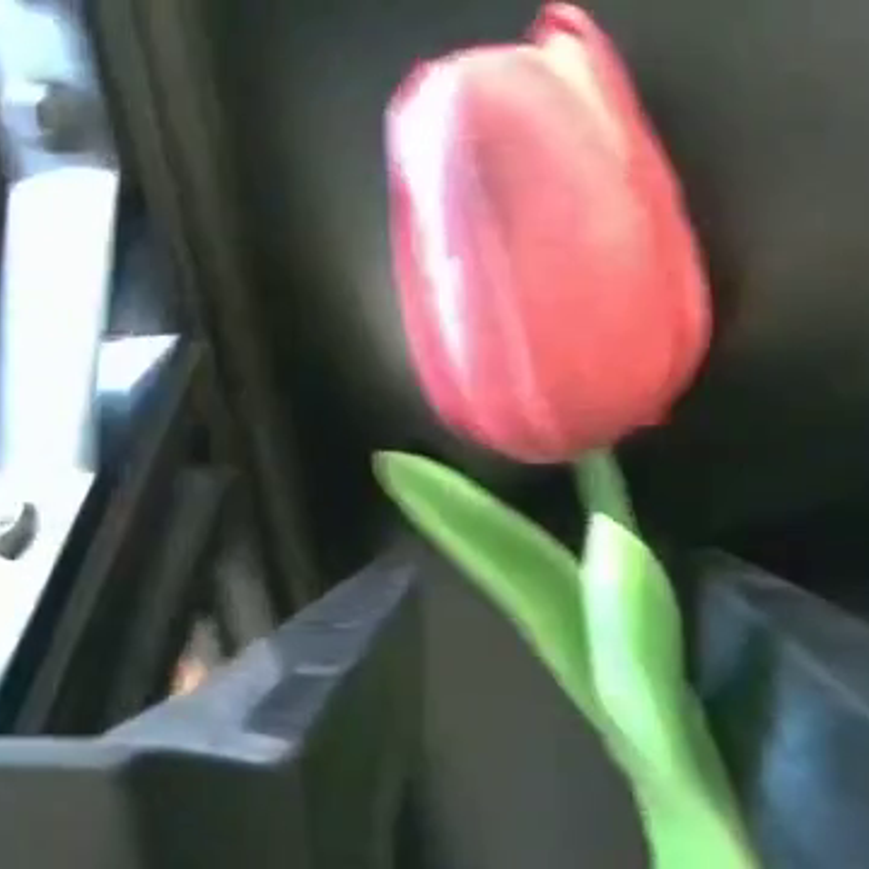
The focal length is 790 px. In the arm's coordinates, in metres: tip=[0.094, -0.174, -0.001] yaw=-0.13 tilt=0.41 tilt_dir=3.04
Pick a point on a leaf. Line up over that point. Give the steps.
Leaf: pixel (491, 544)
Going straight down, the gripper lands at: (557, 578)
Gap right in the image ≈ -0.010 m
Gap up in the image ≈ 0.004 m
Image right, in the arm's axes = (cos(yaw), sin(yaw)) = (cos(-0.13), sin(-0.13)) = (0.992, -0.130)
Image up, in the arm's axes = (-sin(yaw), cos(yaw)) = (0.130, 0.992)
Move = gap right * image right + gap up * image up = -0.010 * (0.992, -0.130) + 0.004 * (0.130, 0.992) = (-0.009, 0.005) m
Goal = tip + move = (0.094, -0.174) + (-0.009, 0.005) = (0.085, -0.169) m
Distance to move = sqrt((-0.009)^2 + 0.005^2) = 0.010 m
Lined up before the move (within 0.02 m)? 0.010 < 0.02, so yes
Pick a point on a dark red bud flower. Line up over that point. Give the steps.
Dark red bud flower: pixel (546, 254)
Going straight down, the gripper lands at: (557, 578)
Gap right in the image ≈ 0.001 m
Gap up in the image ≈ 0.046 m
Image right, in the arm's axes = (cos(yaw), sin(yaw)) = (cos(-0.13), sin(-0.13)) = (0.992, -0.130)
Image up, in the arm's axes = (-sin(yaw), cos(yaw)) = (0.130, 0.992)
Move = gap right * image right + gap up * image up = 0.001 * (0.992, -0.130) + 0.046 * (0.130, 0.992) = (0.007, 0.046) m
Goal = tip + move = (0.094, -0.174) + (0.007, 0.046) = (0.101, -0.128) m
Distance to move = sqrt(0.007^2 + 0.046^2) = 0.047 m
Lined up before the move (within 0.02 m)? 0.047 >= 0.02, so no
